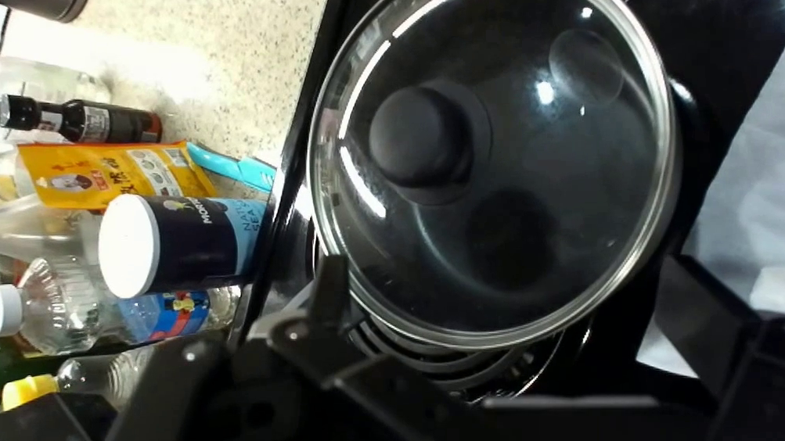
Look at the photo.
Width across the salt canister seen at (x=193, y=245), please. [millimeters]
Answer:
The physical width of the salt canister seen at (x=193, y=245) comes out to 79 millimeters.
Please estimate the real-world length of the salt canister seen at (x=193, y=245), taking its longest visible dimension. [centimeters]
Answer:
The actual length of the salt canister seen at (x=193, y=245) is close to 13.0 centimeters.
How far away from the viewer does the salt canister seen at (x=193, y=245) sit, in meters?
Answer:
The salt canister seen at (x=193, y=245) has a depth from the camera of 0.478 meters.
